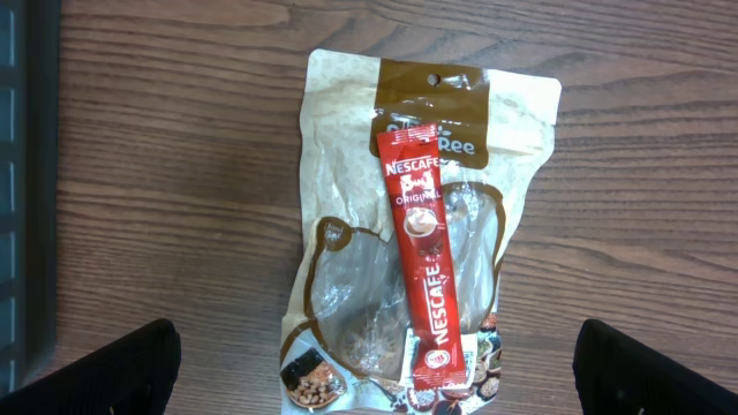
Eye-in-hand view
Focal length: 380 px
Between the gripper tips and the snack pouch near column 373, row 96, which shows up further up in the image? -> The snack pouch near column 373, row 96 is further up in the image.
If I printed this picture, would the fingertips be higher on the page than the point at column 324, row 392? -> Yes.
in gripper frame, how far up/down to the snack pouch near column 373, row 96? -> It's 1.4 inches up.
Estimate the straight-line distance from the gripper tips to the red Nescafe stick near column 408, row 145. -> 5.2 inches away.
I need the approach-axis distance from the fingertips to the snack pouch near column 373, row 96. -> Roughly 6.1 inches ahead of the tips.
